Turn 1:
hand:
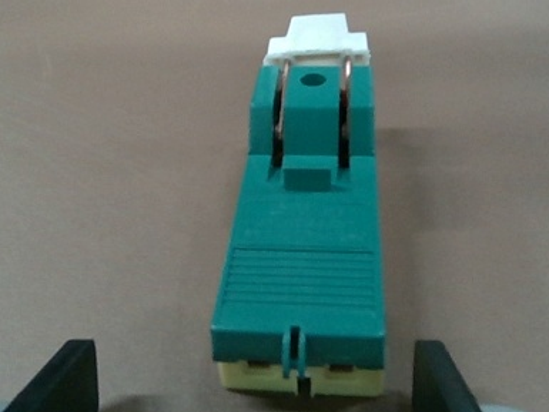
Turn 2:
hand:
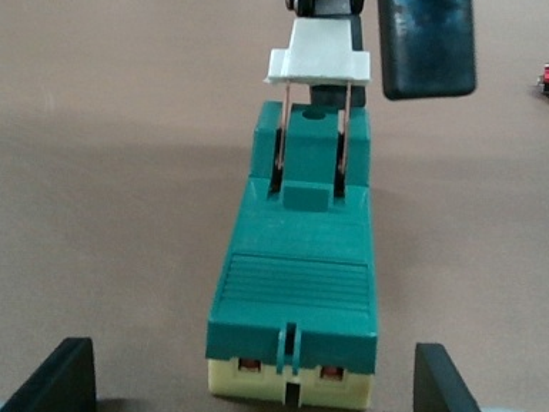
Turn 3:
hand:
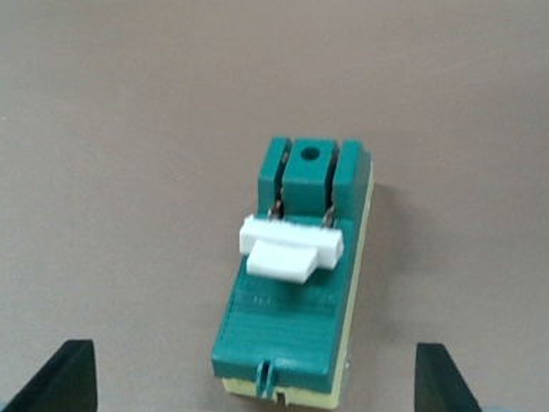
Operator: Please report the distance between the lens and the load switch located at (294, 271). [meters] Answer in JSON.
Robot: {"estimate_m": 0.196}
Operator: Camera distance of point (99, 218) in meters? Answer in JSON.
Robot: {"estimate_m": 0.299}
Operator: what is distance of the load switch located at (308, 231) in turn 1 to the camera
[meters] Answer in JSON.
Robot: {"estimate_m": 0.159}
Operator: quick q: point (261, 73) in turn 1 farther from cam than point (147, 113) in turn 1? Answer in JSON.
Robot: {"estimate": false}
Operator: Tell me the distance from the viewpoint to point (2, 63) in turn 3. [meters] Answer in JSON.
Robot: {"estimate_m": 0.437}
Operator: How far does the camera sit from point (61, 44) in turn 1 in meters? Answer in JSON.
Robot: {"estimate_m": 0.329}
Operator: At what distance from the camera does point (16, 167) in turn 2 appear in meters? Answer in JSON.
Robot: {"estimate_m": 0.257}
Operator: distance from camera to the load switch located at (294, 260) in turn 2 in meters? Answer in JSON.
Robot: {"estimate_m": 0.160}
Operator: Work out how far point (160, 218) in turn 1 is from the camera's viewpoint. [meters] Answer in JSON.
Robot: {"estimate_m": 0.211}
